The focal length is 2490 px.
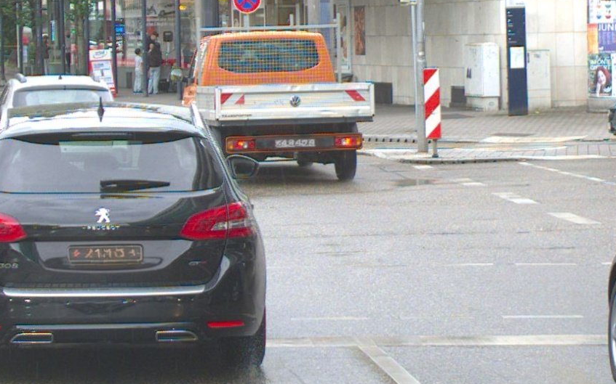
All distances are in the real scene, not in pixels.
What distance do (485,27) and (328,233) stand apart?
30.1m

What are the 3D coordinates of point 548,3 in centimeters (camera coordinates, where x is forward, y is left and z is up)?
(4936, -476, 371)

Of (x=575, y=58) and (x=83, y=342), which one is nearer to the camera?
(x=83, y=342)

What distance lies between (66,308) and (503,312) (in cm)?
520

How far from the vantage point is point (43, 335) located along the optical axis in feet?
40.8

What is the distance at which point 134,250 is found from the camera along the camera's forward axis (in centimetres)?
1257

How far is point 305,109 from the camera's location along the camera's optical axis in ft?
101

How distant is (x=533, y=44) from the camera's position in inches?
1952

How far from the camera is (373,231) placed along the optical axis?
950 inches

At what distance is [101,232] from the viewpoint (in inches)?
492

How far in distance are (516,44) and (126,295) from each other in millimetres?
39113

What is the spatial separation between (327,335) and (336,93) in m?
15.3

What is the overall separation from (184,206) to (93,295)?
2.08 ft

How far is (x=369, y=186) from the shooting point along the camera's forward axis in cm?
3107

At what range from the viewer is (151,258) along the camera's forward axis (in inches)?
492

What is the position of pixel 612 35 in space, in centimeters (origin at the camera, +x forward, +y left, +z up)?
(4973, -607, 311)

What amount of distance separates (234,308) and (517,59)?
128 feet

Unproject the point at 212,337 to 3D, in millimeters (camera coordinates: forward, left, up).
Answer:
(12565, 479, -729)

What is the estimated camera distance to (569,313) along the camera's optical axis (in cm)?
1696
